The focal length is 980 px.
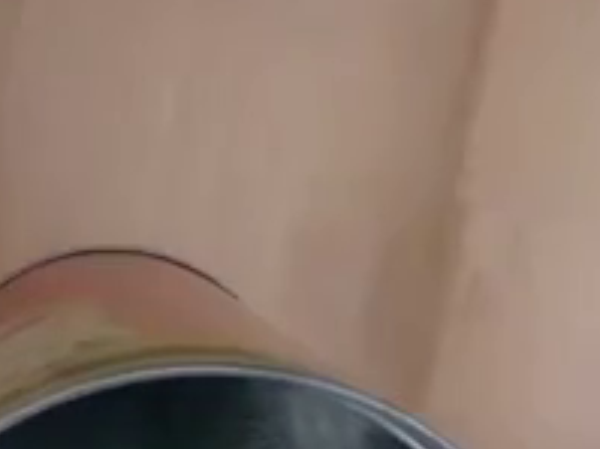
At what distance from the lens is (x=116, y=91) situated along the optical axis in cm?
24.9

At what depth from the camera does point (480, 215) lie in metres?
0.28

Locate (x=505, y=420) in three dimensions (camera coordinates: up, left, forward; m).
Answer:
(-0.056, -0.057, 0.290)

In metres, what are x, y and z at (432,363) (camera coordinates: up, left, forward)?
(-0.039, -0.035, 0.282)

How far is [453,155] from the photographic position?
0.925ft

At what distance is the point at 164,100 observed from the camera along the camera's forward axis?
0.831ft

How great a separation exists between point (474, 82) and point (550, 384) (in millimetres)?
88

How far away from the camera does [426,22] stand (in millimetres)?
278

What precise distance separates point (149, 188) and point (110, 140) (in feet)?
0.05

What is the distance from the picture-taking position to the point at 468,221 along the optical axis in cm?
28.4

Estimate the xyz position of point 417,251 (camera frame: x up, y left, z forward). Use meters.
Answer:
(-0.008, -0.030, 0.279)

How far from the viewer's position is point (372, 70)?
0.895ft

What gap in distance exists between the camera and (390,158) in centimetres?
27.5

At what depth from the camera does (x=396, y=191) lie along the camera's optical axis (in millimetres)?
276
